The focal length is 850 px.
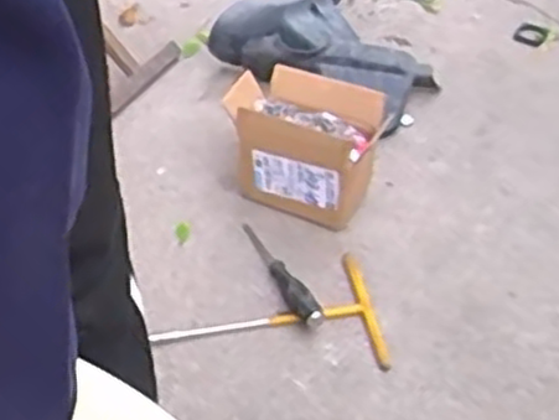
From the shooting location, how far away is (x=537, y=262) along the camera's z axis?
1.167m

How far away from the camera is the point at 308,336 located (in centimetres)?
106.6

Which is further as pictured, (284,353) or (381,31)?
(381,31)

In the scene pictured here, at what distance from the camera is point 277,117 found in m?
1.148

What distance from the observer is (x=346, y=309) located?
1.092m

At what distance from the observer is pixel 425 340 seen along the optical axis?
3.507 feet

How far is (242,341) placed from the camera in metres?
1.052

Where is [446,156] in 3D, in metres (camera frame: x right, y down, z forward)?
(0.256, -0.082, 1.319)

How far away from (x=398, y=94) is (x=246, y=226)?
0.349m

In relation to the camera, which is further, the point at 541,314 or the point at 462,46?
the point at 462,46

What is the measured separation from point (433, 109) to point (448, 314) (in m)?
0.421

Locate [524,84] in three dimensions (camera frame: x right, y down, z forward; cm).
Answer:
(40.7, -20.9, 142.9)

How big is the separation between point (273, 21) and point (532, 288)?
0.563 meters

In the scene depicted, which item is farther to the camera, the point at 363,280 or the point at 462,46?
the point at 462,46

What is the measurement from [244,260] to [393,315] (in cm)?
20.7

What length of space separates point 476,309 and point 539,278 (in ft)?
0.356

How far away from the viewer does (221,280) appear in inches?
43.86

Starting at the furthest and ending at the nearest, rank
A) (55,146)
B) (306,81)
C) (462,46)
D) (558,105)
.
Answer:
(462,46)
(558,105)
(306,81)
(55,146)

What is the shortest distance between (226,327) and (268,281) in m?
0.092

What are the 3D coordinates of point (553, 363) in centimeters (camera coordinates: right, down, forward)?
(32.9, 18.4, 106.0)

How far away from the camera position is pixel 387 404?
1.010 m

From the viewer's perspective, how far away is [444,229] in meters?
1.205

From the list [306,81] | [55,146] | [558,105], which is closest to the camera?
[55,146]
